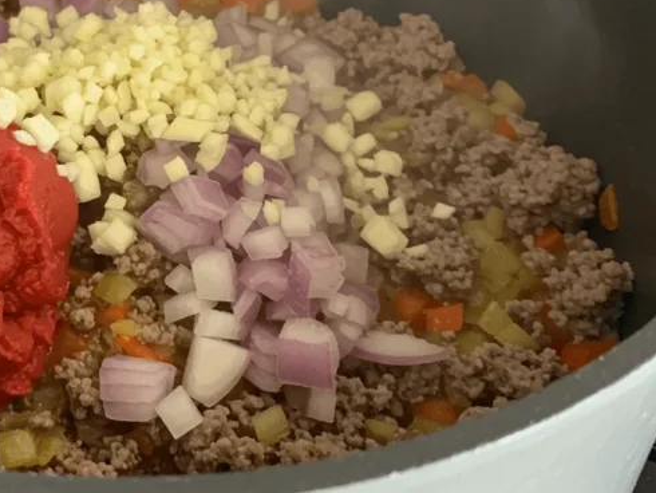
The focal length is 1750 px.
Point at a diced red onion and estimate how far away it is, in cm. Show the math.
Location: (398, 350)
Endpoints: (352, 347), (450, 354)
Span in pixels = √((450 - 352)² + (354 - 347)²) = 98 px
Actual span ≈ 2.5 cm
Distance = focal length · actual span / span in pixels = 1750 · 2.5 / 98 = 44.6 cm
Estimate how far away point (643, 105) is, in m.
0.461
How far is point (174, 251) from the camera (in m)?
0.474
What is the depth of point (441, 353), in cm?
45.1
